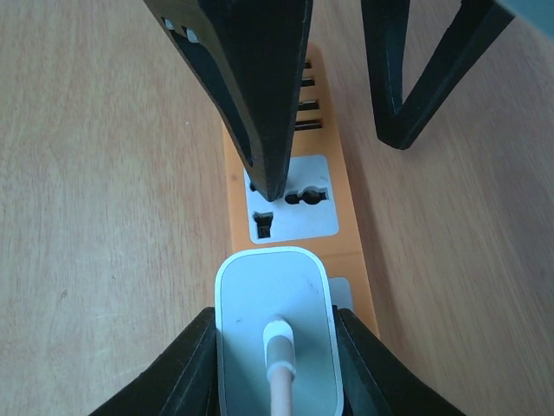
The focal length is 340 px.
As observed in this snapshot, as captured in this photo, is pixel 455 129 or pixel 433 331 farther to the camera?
pixel 455 129

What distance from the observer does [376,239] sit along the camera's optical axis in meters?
0.16

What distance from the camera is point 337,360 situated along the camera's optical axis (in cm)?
7.6

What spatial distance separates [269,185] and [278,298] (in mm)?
47

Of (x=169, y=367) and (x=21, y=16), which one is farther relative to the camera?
(x=21, y=16)

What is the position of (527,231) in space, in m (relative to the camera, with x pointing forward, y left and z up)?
(0.162, -0.121, -0.013)

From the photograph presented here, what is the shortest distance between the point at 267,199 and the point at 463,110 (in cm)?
12.8

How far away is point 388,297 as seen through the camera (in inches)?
5.95

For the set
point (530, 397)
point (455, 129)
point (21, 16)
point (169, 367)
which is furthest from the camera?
point (21, 16)

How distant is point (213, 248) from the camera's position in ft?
0.52

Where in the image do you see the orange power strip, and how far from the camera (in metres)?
(351, 227), 0.130 metres

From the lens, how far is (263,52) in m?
0.07

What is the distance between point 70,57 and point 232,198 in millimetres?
141

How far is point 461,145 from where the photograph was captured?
177mm

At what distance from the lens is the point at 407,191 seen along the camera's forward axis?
0.17 metres

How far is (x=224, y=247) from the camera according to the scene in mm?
157

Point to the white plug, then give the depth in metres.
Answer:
(274, 290), 0.081 metres

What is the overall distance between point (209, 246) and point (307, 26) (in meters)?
0.11

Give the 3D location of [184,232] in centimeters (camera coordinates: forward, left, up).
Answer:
(16.0, 4.2, -1.3)
